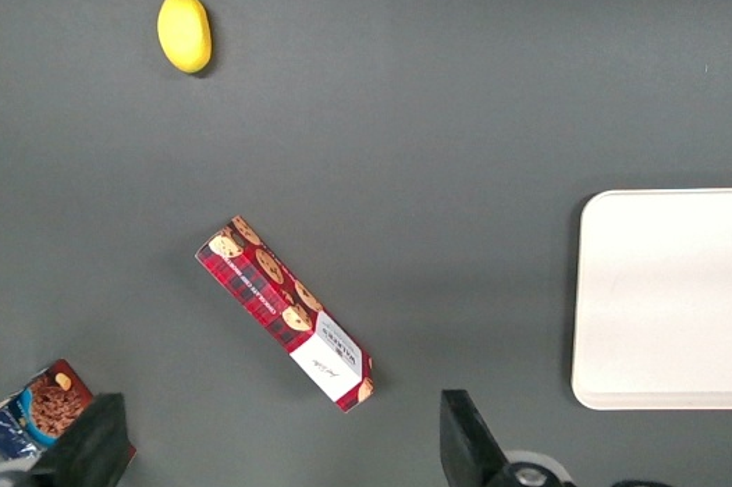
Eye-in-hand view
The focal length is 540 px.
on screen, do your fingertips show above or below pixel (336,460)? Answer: above
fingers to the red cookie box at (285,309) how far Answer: 38.5 cm
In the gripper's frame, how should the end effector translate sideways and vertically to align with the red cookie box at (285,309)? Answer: left: 1.9 cm; down: 10.1 cm
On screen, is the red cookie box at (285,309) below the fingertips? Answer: no
